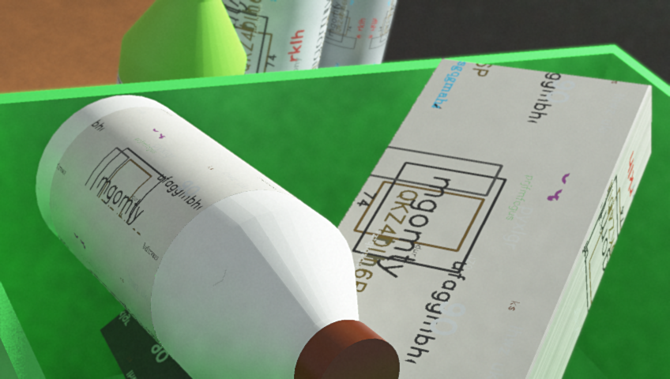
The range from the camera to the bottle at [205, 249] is 38.2 cm.
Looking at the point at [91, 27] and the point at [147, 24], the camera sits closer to the point at [147, 24].
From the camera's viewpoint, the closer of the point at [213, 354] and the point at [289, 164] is the point at [213, 354].
